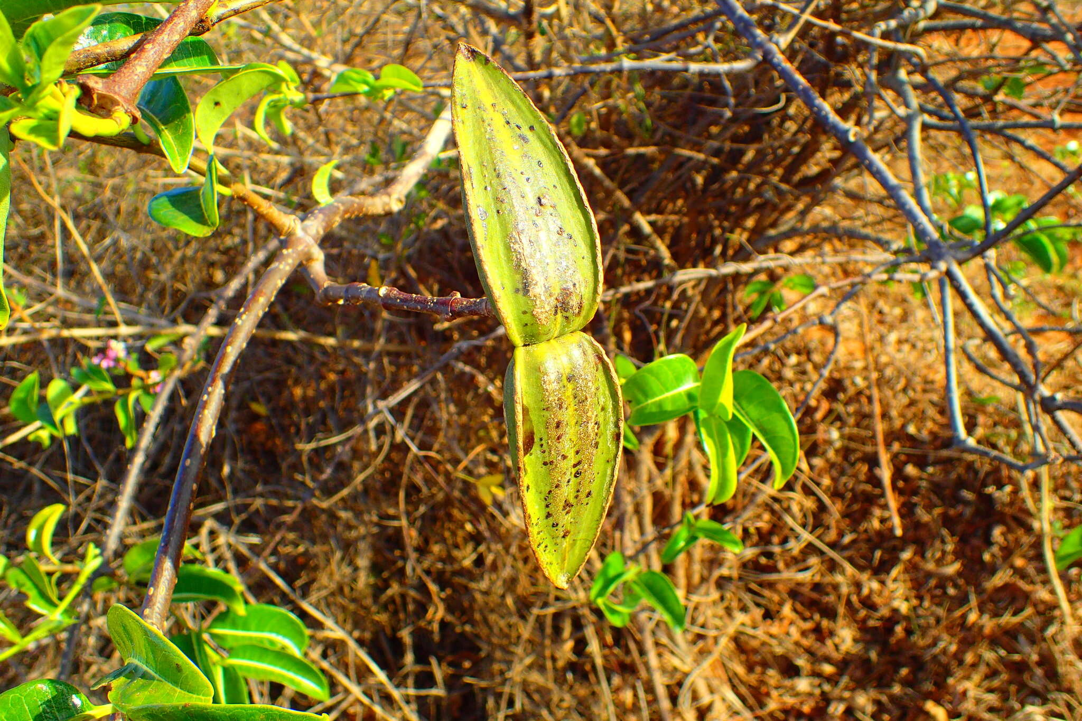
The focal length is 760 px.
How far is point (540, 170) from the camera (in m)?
0.241
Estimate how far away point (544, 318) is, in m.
0.228
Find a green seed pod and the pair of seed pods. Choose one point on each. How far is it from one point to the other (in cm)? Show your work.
Green seed pod: pixel (523, 206), depth ≈ 22.9 cm
Pair of seed pods: pixel (538, 308), depth ≈ 22.6 cm
Offset in the image plane ≈ 3.1 cm
Depth offset = 22.9 - 22.6 = 0.3 cm
Distance = √(offset in the image plane² + depth offset²) = √(3.1² + 0.3²) = 3.1 cm
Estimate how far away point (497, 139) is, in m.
0.235
